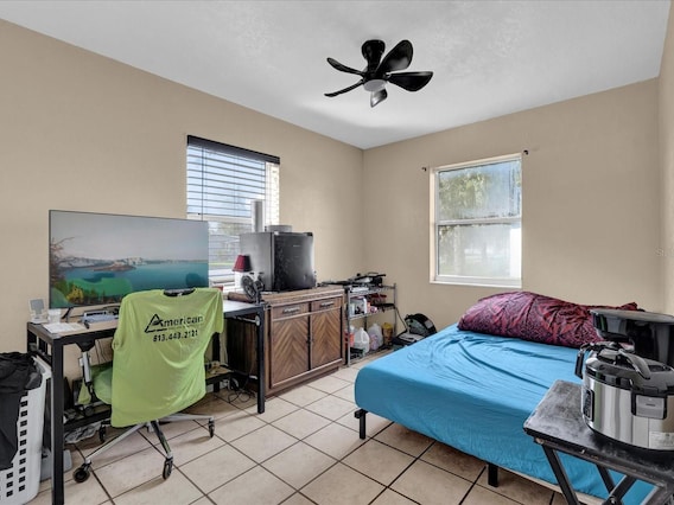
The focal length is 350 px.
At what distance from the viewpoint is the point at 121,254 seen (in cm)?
233

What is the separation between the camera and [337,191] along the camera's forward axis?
4536 mm

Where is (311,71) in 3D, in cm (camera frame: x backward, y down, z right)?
(-277, -144, -21)

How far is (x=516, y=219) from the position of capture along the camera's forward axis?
3.84 metres

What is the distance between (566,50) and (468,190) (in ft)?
5.84

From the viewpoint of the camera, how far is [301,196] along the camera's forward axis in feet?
13.3

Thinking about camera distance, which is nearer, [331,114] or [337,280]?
[331,114]

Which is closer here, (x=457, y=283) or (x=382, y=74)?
(x=382, y=74)

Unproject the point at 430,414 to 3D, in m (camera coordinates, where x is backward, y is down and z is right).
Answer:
(-1.98, 0.91, 0.52)

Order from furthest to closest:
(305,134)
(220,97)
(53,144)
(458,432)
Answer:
(305,134) > (220,97) > (53,144) > (458,432)

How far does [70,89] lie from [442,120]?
3392 mm

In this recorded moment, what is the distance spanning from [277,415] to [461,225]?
2.98 metres

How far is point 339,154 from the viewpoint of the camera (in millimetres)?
4588

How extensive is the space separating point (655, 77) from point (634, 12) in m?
1.18

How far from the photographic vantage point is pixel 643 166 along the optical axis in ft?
10.1

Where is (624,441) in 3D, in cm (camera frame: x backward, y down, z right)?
(-99, 52, 79)

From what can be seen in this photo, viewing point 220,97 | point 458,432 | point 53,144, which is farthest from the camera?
point 220,97

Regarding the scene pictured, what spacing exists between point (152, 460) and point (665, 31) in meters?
4.26

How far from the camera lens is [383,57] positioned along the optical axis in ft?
8.01

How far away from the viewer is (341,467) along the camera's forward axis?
205 cm

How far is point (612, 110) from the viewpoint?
3.22 m

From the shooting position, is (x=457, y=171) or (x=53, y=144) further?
(x=457, y=171)

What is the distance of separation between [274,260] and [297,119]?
165 centimetres
